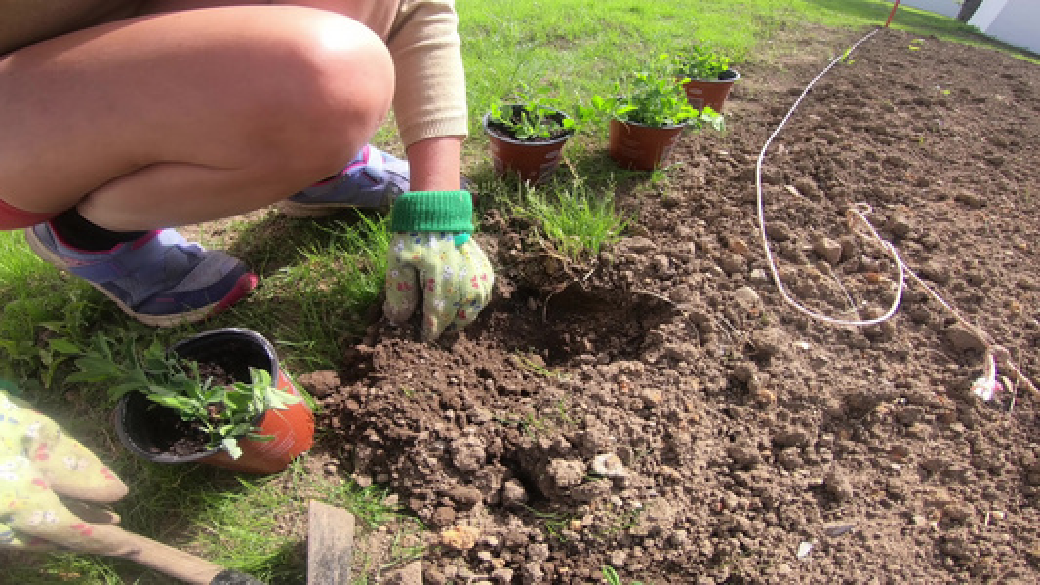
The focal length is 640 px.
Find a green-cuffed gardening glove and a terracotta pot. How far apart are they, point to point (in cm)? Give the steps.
Green-cuffed gardening glove: pixel (436, 262), depth: about 64.6 cm
Terracotta pot: pixel (239, 367), depth: about 60.2 cm
Offset across the image: about 20.7 cm
Depth offset = 64.6 - 60.2 = 4.4 cm
Distance = sqrt(offset across the image^2 + depth offset^2) = sqrt(20.7^2 + 4.4^2) = 21.2 cm
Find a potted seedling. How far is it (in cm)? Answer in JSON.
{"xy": [205, 402], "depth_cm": 53.0}
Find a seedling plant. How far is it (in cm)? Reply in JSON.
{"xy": [188, 390], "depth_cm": 53.2}
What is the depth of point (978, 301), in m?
0.781
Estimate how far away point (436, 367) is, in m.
0.665
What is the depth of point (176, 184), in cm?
56.1
